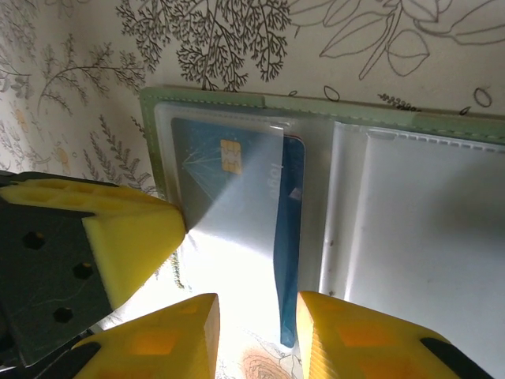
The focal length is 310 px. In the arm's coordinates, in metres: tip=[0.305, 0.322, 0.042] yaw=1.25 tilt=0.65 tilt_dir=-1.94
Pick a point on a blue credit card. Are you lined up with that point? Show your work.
Blue credit card: pixel (289, 229)
Going straight down, the gripper lands at: (290, 274)
Offset right in the image ≈ 0.000 m
Offset up in the image ≈ 0.019 m
Image right, in the arm's axes = (cos(yaw), sin(yaw)) = (cos(1.25), sin(1.25)) = (0.315, 0.949)
Image up, in the arm's axes = (-sin(yaw), cos(yaw)) = (-0.949, 0.315)
Move = offset right × image right + offset up × image up = 0.000 × (0.315, 0.949) + 0.019 × (-0.949, 0.315) = (-0.018, 0.006) m
New position = tip + move = (0.305, 0.322) + (-0.018, 0.006) = (0.287, 0.328) m
Distance to move = √((-0.018)² + 0.006²) = 0.019 m
Lined up (within 0.02 m)? 0.019 < 0.02, so yes
